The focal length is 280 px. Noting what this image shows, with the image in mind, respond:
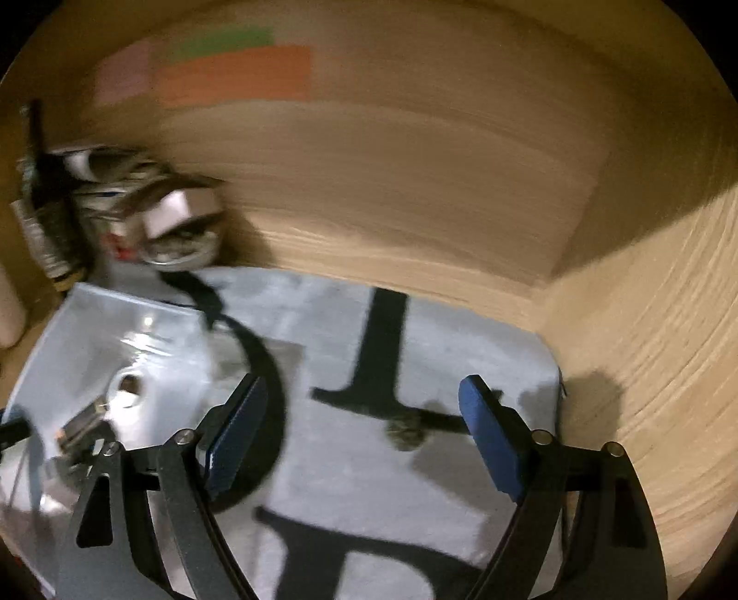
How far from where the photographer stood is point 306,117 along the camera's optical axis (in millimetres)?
235

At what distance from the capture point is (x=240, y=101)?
0.225 meters

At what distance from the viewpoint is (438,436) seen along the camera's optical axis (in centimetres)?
20.9

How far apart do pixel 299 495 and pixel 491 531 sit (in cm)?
14.8

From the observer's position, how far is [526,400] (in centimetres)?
23.0

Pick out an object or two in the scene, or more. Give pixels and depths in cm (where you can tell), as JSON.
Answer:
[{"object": "bin", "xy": [91, 313]}, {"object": "small dark metal trinket", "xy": [402, 432], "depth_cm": 20.9}]

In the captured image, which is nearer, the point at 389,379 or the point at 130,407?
the point at 130,407

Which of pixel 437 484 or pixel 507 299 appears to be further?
pixel 507 299

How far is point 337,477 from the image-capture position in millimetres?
179

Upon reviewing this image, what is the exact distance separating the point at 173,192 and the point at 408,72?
265mm

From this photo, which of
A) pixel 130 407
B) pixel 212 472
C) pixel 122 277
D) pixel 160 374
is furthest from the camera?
pixel 122 277

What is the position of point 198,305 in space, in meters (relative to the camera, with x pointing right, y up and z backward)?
(-0.174, 0.001, -0.270)

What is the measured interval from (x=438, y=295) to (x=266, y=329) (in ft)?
0.683

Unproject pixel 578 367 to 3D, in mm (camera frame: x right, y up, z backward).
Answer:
(219, -61, -221)

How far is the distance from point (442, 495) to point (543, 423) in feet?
0.405

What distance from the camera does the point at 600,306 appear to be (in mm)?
205

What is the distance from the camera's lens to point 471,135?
219mm

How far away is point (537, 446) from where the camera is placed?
6.4 cm
